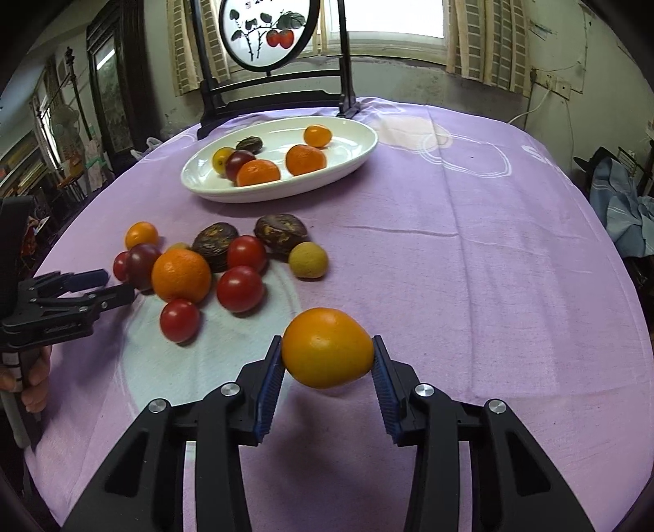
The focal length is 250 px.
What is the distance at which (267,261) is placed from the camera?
0.193m

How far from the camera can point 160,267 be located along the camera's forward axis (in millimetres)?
148

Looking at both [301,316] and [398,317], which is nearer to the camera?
[301,316]

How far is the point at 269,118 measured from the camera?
18.24 inches

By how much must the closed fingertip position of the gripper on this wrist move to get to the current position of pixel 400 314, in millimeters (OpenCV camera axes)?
(45, -14, 27)

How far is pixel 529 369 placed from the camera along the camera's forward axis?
115mm

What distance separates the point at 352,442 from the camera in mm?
108

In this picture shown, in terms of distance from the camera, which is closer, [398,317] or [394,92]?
[398,317]

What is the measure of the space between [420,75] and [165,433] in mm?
1173

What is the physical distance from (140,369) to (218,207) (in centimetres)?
18.3

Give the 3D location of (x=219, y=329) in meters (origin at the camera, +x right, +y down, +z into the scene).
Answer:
(-0.074, 0.034, 0.158)

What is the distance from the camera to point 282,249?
0.176 m

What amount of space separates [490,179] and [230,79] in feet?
4.249

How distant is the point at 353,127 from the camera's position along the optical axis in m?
0.314

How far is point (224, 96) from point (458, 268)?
140.7cm

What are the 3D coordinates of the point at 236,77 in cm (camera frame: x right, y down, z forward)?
(-45.5, -100.0, 89.0)

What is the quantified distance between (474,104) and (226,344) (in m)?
1.172

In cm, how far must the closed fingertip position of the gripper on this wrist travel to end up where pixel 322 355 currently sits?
3.4

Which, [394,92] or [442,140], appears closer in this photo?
[442,140]

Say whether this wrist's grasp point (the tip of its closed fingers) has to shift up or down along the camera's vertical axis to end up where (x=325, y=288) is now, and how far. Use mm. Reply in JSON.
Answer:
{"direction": "up", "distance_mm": 30}

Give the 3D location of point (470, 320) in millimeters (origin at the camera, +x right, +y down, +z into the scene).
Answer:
(93, 27, 146)

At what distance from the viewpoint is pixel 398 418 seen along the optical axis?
6.7cm

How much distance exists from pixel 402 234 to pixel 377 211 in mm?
37

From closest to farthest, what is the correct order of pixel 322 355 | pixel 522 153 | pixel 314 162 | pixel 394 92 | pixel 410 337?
pixel 322 355
pixel 410 337
pixel 314 162
pixel 522 153
pixel 394 92

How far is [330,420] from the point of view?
0.117 metres

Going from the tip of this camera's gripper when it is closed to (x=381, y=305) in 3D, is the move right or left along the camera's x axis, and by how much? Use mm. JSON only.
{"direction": "right", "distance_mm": 34}

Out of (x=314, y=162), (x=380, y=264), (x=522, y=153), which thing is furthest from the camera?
(x=522, y=153)
